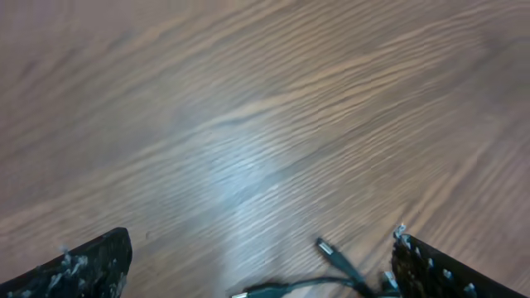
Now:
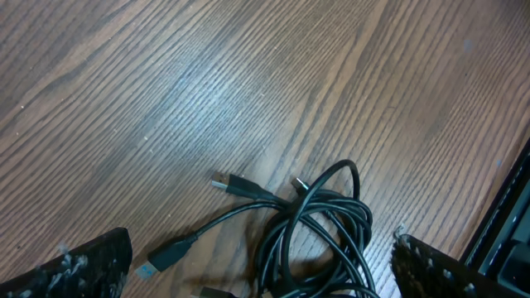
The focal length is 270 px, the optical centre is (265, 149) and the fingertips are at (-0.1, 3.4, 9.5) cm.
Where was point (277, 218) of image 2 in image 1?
out of view
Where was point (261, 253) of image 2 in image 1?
out of view
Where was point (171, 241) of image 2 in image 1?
[265, 284]
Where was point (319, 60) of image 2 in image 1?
[421, 179]
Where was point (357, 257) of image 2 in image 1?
out of view
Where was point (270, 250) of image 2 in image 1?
out of view
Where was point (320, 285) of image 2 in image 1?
out of view
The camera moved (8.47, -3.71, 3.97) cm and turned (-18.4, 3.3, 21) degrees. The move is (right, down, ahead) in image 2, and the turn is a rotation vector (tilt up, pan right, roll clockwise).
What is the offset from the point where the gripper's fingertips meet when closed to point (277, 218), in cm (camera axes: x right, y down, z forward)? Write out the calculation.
Same point in image 1: out of view, so can't triangulate
Depth ~ 19.9 cm
Right of the camera = (x - centre x) * depth / focal length = (277 - 265) * 19.9 / 270 = 0.9 cm
Down from the camera = (y - centre y) * depth / focal length = (218 - 149) * 19.9 / 270 = 5.1 cm
Offset = (right, down, depth) - fingertips = (0.9, 5.1, 19.9) - (-0.1, 3.4, 9.5) = (1.0, 1.7, 10.4) cm
Is that point where the fingertips would close? no
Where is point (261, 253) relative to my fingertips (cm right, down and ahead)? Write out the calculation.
Same point in image 1: out of view, so can't triangulate
Depth ~ 20.2 cm
Right of the camera = (x - centre x) * depth / focal length = (261 - 265) * 20.2 / 270 = -0.3 cm
Down from the camera = (y - centre y) * depth / focal length = (253 - 149) * 20.2 / 270 = 7.8 cm
Offset = (right, down, depth) - fingertips = (-0.3, 7.8, 20.2) - (-0.1, 3.4, 9.5) = (-0.2, 4.4, 10.7) cm
Is that point where the fingertips would close? no
